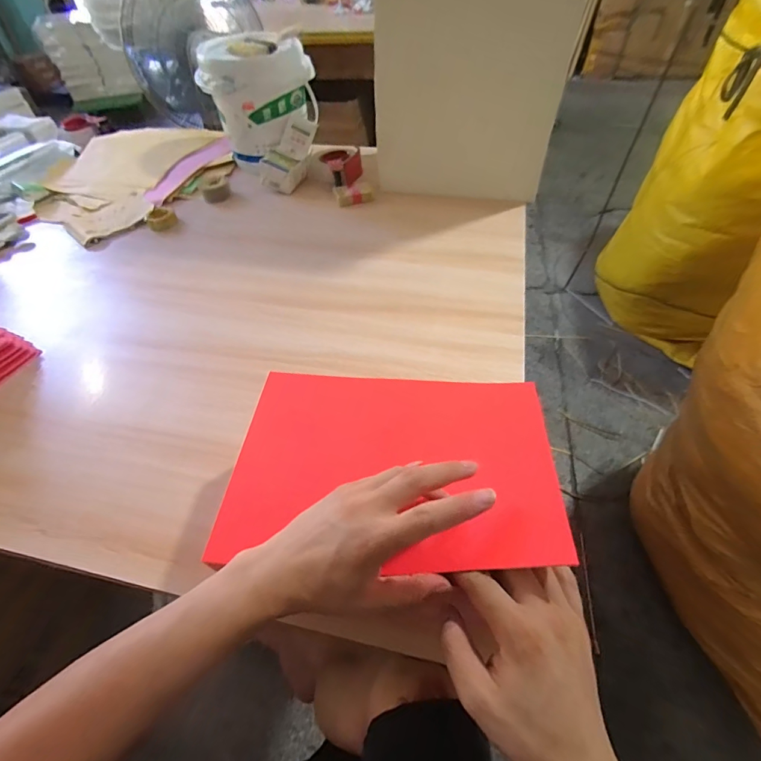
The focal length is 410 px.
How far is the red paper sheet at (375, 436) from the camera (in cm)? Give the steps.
Edge pixels: (206, 541), (578, 557)
Actual span: about 36.3 cm
Span in pixels = sqrt((578 - 206)^2 + (557 - 541)^2) = 372 px
Depth = focal length * actual span / span in pixels = 410 * 36.3 / 372 = 40.0 cm
